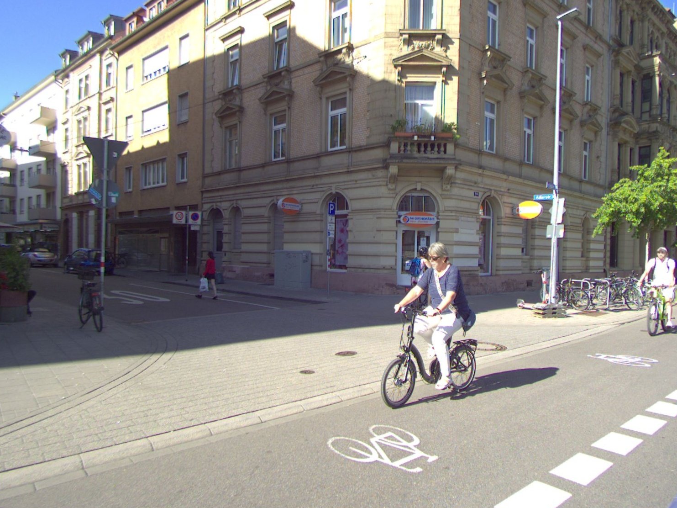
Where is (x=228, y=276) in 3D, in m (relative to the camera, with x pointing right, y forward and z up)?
(-5.36, 22.16, -1.03)

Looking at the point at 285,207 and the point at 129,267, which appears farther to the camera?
the point at 129,267

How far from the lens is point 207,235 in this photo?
23782mm

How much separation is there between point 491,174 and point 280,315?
10.6 metres

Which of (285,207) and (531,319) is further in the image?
(285,207)

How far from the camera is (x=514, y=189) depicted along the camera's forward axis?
1850 cm

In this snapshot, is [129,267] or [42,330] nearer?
[42,330]

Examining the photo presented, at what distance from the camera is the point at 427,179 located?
16137 millimetres

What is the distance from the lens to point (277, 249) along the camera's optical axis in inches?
747

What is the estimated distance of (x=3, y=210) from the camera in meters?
50.4

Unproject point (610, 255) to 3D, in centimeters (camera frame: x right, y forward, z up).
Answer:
(1490, 2472, -6)

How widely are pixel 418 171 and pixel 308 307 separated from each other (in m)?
6.47

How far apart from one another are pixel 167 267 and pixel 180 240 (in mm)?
1659

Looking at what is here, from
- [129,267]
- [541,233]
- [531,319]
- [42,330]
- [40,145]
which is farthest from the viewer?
[40,145]

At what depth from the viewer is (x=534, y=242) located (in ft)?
65.5

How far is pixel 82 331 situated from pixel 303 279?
10.2 m

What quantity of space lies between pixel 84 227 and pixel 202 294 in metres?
23.5

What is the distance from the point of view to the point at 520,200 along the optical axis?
18.8 m

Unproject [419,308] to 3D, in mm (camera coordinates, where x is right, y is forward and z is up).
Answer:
(849, 4745, -544)

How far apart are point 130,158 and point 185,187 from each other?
7220 mm

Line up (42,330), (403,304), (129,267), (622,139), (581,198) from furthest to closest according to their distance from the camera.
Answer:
(129,267), (622,139), (581,198), (42,330), (403,304)

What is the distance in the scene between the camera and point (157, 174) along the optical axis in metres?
29.7

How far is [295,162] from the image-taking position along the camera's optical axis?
1928cm
